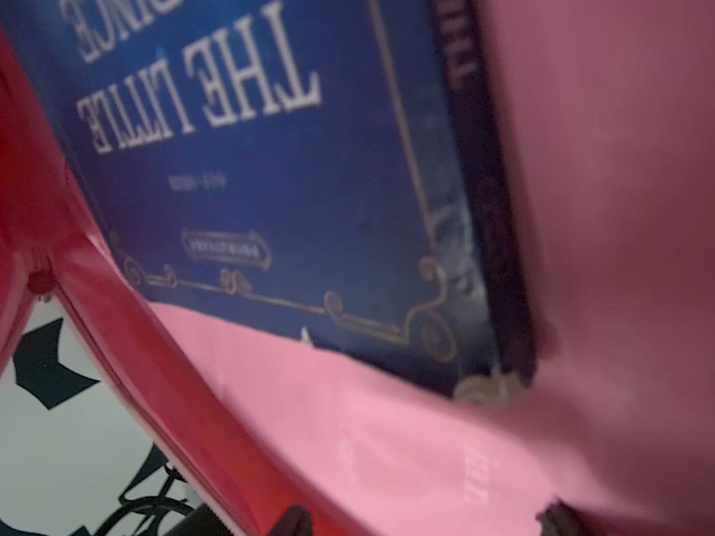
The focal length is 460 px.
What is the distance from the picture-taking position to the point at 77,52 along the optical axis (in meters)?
0.111

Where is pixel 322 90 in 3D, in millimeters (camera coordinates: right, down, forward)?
(-4, -22, 63)

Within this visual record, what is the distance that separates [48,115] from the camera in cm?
15.4

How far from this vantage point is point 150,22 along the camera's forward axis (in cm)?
8.3

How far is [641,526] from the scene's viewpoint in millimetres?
75

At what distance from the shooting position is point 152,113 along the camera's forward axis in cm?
9.9

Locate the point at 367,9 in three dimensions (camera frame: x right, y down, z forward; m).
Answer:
(0.001, -0.027, 0.052)

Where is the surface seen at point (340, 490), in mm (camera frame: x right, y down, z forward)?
(-4, 66, 152)

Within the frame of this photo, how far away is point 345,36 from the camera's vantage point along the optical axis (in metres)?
0.056

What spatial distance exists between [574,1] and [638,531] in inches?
3.21

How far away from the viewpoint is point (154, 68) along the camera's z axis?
8.9 cm

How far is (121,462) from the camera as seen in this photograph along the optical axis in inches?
30.00

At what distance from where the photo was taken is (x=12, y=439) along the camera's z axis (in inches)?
26.48
